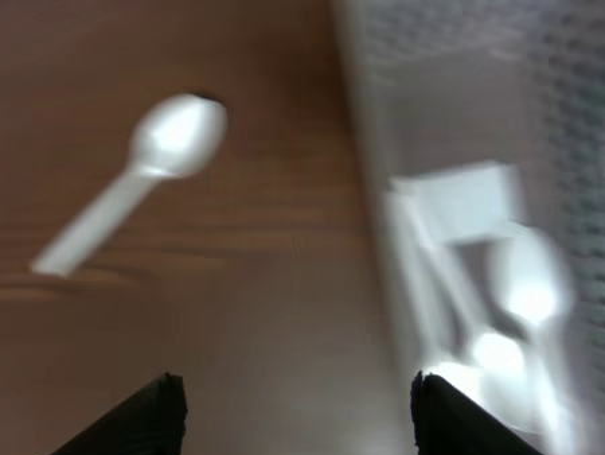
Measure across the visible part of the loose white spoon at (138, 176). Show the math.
Physical size ≈ 17.3 cm
Edge pixels: (41, 274), (214, 100)
Apparent size = √((214 - 41)² + (274 - 100)²) = 245 px
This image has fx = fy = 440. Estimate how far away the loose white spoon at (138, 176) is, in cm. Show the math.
Distance = focal length × physical size / apparent size = 440 × 17.3 / 245 = 31.1 cm
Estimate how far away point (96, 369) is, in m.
0.304
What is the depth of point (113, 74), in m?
0.304
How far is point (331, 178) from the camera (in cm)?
28.8
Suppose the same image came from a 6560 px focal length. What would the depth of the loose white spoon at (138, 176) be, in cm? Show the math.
Distance = focal length × physical size / apparent size = 6560 × 17.3 / 245 = 463.2 cm
